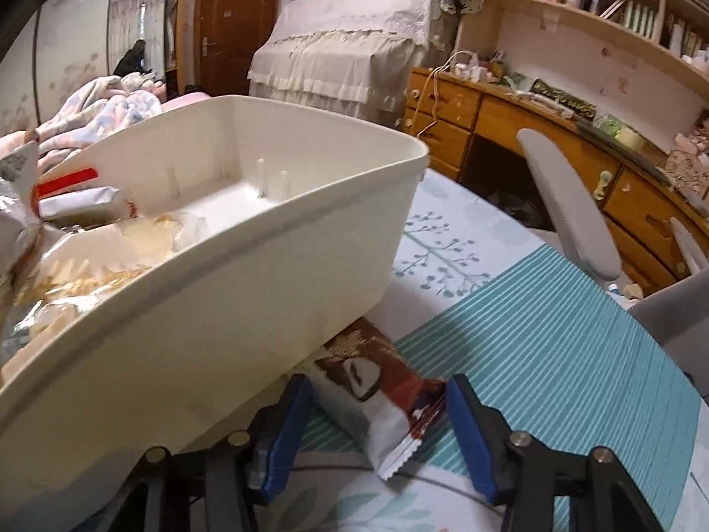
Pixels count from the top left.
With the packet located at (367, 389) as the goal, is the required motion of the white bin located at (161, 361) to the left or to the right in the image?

right

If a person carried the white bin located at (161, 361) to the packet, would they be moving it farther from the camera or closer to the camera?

farther

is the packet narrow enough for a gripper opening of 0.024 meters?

no

